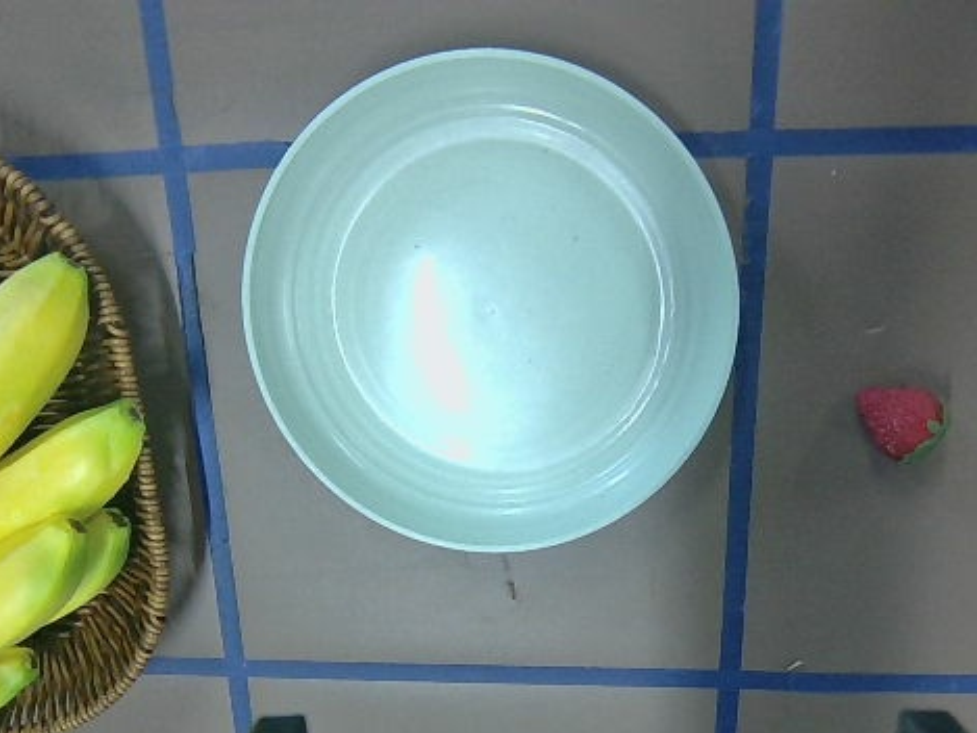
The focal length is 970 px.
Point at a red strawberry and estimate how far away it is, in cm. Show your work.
Location: (900, 417)
Endpoints: (902, 388), (902, 461)
Size in pixels = 461 - 388 = 73 px
Real size ≈ 2.9 cm
Distance = focal length · real size / size in pixels = 970 · 2.9 / 73 = 38.5 cm
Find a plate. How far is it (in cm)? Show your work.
Location: (488, 271)
Endpoints: (378, 74), (603, 525)
Size in pixels = √((603 - 378)² + (525 - 74)²) = 504 px
Real size ≈ 19.7 cm
Distance = focal length · real size / size in pixels = 970 · 19.7 / 504 = 37.9 cm
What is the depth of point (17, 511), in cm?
38.8
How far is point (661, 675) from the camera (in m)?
0.46
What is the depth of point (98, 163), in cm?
40.6
